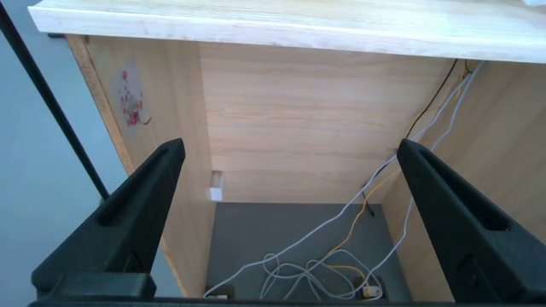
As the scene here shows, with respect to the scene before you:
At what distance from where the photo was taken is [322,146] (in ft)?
3.35

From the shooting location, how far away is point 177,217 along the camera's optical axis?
582 mm

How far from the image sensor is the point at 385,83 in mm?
845

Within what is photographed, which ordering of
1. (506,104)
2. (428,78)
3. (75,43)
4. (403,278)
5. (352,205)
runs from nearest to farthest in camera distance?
(75,43) < (506,104) < (428,78) < (403,278) < (352,205)

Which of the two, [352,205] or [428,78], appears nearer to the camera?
[428,78]

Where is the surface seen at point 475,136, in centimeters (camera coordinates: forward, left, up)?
(79.0, -54.9, 7.3)

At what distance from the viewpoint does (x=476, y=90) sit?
2.583ft

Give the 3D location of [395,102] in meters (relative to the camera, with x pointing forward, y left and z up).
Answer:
(0.897, -0.377, 0.188)

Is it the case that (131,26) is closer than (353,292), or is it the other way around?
(131,26)

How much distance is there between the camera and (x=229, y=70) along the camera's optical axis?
78.5 cm

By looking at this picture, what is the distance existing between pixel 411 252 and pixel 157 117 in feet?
3.36

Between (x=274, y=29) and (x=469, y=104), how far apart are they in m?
0.82

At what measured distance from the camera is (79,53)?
0.745ft

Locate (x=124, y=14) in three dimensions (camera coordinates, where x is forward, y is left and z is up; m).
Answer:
(0.194, 0.100, 0.101)

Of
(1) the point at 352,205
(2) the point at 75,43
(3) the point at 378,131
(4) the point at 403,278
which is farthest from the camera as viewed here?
(1) the point at 352,205

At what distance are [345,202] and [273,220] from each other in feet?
1.08

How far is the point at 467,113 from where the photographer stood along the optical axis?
814 millimetres

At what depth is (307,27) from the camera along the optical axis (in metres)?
0.20

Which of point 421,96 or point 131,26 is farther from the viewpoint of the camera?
point 421,96

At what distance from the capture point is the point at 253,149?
1.01 meters

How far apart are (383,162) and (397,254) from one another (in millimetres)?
376

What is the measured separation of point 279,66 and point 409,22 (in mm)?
583

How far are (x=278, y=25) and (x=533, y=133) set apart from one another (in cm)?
72.3
